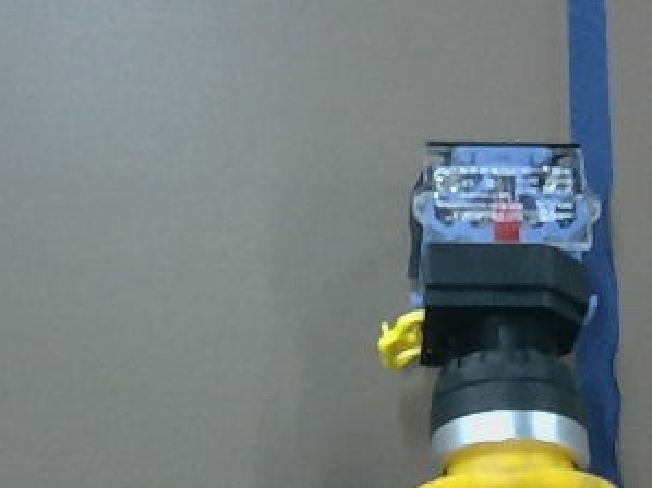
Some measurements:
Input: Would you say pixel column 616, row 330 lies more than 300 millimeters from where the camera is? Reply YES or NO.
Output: NO.
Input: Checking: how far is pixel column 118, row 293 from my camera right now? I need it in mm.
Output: 225
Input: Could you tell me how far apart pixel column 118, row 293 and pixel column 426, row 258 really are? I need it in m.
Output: 0.072
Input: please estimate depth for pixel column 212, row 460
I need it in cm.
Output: 20.6
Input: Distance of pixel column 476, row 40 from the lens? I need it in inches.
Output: 10.0
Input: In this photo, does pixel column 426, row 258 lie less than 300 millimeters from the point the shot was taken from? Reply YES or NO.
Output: YES.
